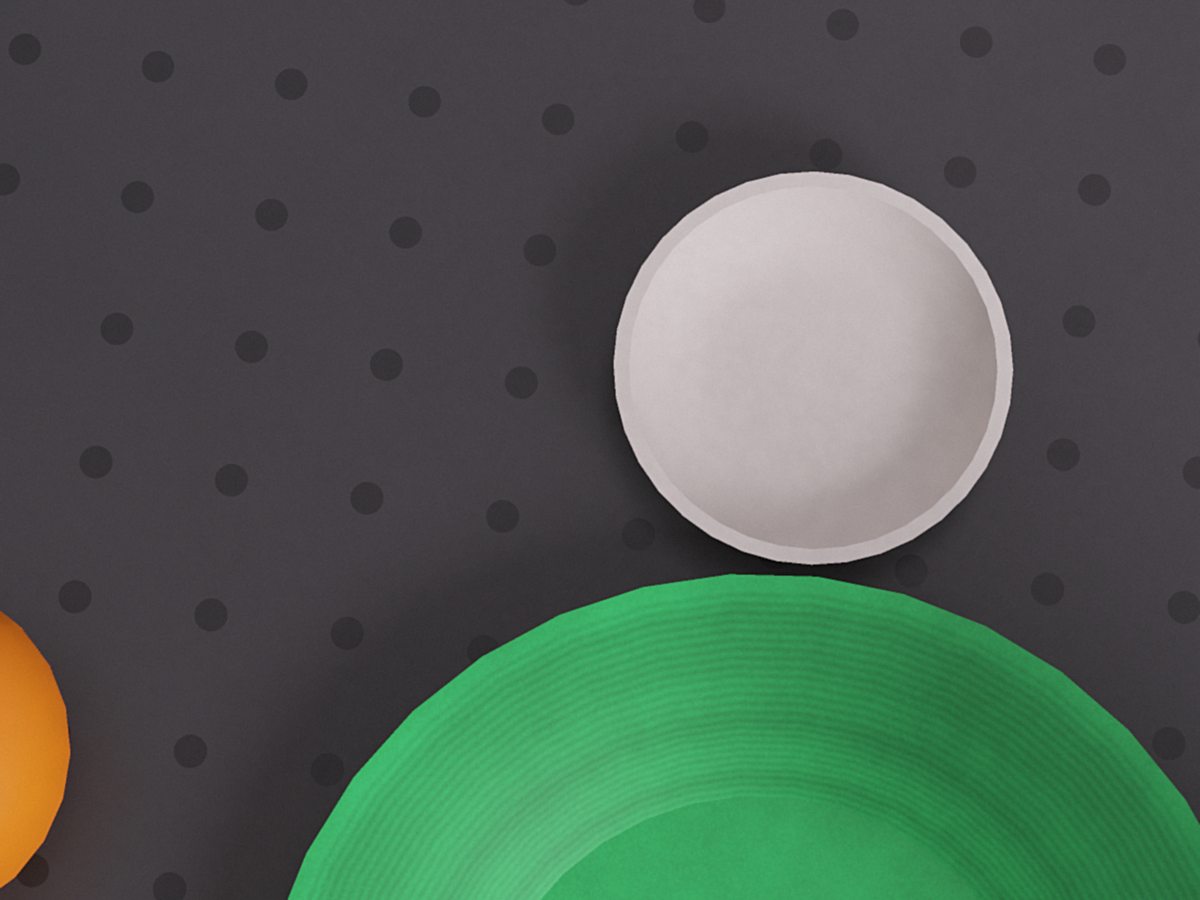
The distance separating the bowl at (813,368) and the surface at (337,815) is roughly 131 mm.
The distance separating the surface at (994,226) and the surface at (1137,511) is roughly 65 mm.
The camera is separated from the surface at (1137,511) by 815 mm.
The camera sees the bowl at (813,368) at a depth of 815 mm.
